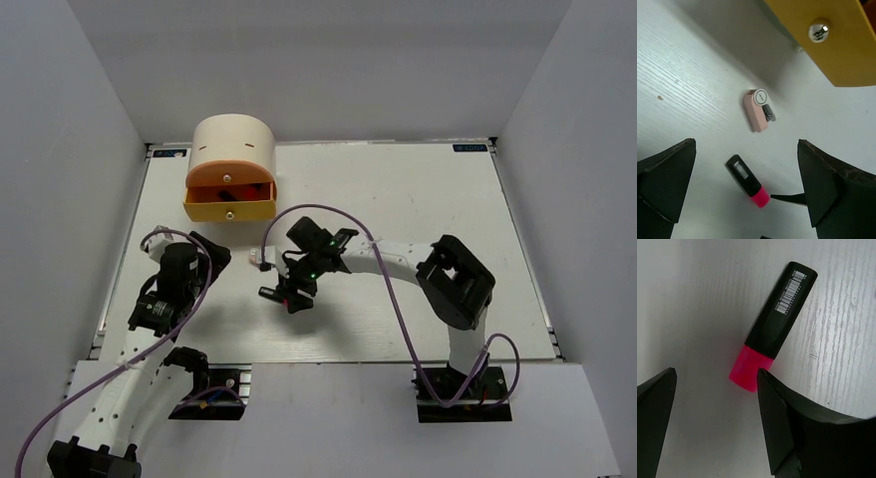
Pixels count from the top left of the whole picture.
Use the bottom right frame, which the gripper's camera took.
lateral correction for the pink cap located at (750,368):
Right by 1.0 in
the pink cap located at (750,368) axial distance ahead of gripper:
0.6 in
